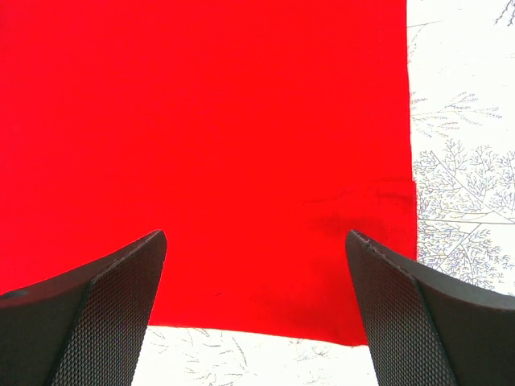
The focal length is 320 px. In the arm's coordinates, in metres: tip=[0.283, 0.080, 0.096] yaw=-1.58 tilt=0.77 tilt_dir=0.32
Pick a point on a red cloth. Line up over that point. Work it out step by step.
Red cloth: at (240, 128)
Where the gripper would land: (291, 206)
Offset right in the image ≈ -0.038 m
Offset up in the image ≈ 0.056 m
Image right, in the arm's axes = (cos(yaw), sin(yaw)) = (cos(-1.58), sin(-1.58)) = (-0.009, -1.000)
Image up, in the arm's axes = (-sin(yaw), cos(yaw)) = (1.000, -0.009)
Move = offset right × image right + offset up × image up = -0.038 × (-0.009, -1.000) + 0.056 × (1.000, -0.009) = (0.056, 0.037) m
Target = tip + move = (0.283, 0.080) + (0.056, 0.037) = (0.339, 0.117) m
Distance to move = √(0.056² + 0.037²) = 0.067 m
Lined up already (within 0.02 m)? 0.067 ≥ 0.02, so no
